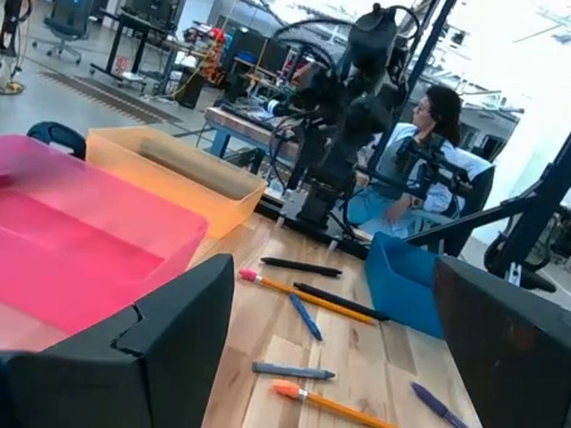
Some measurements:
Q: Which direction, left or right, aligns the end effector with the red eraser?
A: Easy: left.
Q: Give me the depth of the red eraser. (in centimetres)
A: Around 53 centimetres.
